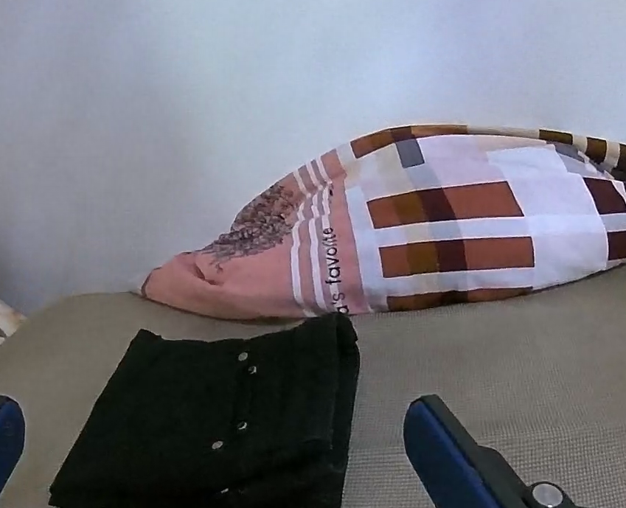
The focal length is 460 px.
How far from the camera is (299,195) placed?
66.0 cm

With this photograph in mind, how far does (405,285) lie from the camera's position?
47.3 cm

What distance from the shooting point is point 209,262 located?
1.854 feet

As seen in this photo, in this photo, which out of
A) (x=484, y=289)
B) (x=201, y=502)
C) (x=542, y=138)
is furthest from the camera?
(x=542, y=138)

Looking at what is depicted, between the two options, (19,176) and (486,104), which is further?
(19,176)

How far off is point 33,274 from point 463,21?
3.142ft

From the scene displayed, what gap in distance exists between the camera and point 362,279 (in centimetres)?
47.8

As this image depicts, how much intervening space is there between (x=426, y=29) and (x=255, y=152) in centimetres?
31.4

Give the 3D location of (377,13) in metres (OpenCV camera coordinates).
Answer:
(0.101, -0.320, 0.544)

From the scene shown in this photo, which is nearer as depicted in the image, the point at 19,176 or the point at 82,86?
the point at 82,86

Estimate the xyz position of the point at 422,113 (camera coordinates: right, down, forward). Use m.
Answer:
(0.160, -0.194, 0.598)

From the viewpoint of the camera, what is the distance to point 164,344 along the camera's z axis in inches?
18.14

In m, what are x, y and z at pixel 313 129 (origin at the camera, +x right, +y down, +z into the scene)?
(0.005, -0.179, 0.635)

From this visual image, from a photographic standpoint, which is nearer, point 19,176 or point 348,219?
point 348,219

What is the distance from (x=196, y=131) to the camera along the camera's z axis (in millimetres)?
659

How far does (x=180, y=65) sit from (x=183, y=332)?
1.280 feet

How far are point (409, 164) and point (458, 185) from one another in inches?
3.18

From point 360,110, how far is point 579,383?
17.56 inches

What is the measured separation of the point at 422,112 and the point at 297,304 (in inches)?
12.66

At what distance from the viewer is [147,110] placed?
651mm

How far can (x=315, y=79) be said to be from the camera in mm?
601

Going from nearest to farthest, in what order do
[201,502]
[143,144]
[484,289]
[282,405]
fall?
[201,502] < [282,405] < [484,289] < [143,144]

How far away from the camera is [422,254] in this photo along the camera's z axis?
467 mm
